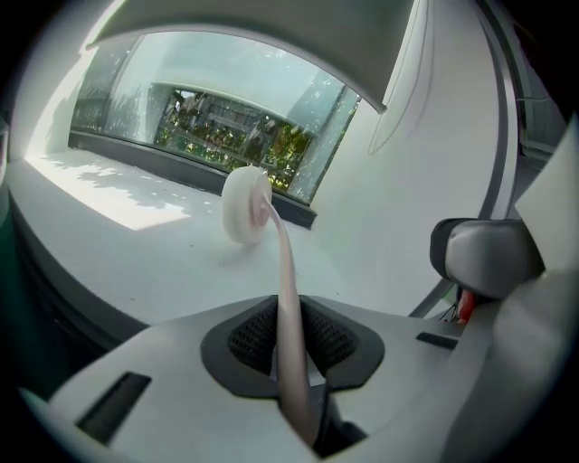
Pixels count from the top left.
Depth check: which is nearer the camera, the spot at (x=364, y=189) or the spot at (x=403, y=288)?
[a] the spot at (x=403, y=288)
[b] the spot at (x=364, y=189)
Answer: [a]
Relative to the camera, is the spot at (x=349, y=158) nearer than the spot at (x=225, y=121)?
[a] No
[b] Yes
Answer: [b]
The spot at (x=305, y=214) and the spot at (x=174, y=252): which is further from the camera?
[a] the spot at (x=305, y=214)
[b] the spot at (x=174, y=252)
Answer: [a]
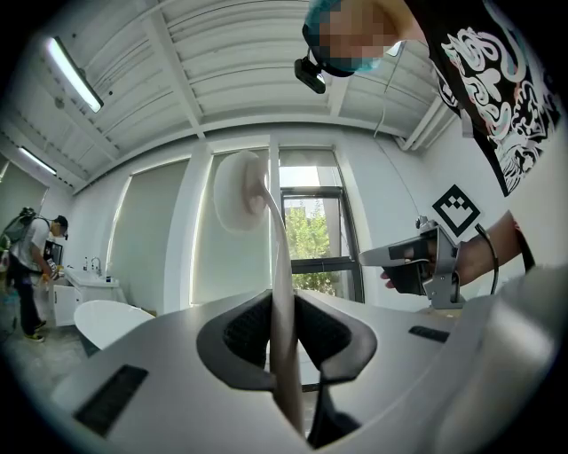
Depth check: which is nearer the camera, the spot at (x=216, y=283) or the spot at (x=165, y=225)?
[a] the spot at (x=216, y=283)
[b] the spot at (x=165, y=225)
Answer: [a]
